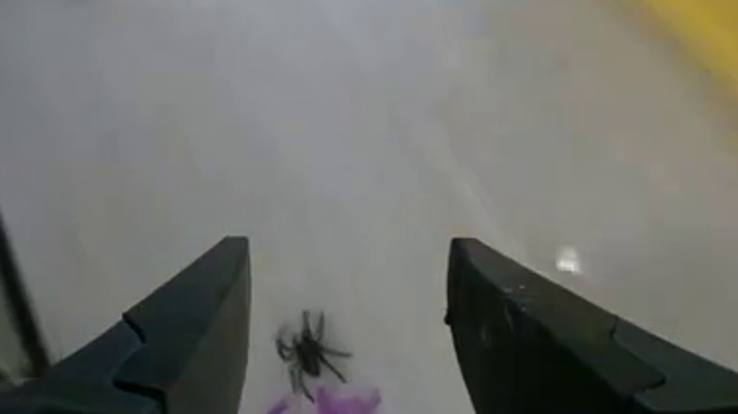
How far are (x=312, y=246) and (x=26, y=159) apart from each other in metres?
0.198

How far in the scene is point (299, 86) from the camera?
26.5 cm

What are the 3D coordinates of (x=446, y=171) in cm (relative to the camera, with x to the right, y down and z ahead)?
(2.8, -1.3, 23.4)

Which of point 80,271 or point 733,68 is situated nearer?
point 733,68

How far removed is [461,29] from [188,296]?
0.184 meters

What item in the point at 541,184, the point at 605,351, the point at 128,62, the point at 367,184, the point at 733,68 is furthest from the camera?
the point at 128,62

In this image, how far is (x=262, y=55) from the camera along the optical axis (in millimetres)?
275

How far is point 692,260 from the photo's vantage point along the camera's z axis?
7.84 inches

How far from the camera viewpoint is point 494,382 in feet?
0.302

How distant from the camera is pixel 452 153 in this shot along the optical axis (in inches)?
9.20

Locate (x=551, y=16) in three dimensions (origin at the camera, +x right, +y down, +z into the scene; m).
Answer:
(0.063, -0.067, 0.222)

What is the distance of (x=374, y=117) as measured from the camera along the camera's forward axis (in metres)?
0.249

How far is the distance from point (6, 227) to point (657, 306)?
327mm

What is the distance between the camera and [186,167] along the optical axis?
0.945 feet

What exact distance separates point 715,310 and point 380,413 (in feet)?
0.375

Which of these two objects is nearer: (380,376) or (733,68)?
(733,68)

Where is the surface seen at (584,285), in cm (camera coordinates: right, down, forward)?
(6.8, 2.5, 21.1)

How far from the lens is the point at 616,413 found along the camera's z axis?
0.216 ft

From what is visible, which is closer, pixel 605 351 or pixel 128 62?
pixel 605 351

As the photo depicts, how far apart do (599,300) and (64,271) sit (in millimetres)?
256

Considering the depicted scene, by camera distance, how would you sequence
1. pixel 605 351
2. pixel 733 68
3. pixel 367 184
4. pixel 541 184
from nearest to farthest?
pixel 605 351, pixel 733 68, pixel 541 184, pixel 367 184

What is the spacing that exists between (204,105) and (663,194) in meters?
0.192

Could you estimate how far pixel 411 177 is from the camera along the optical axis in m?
0.240
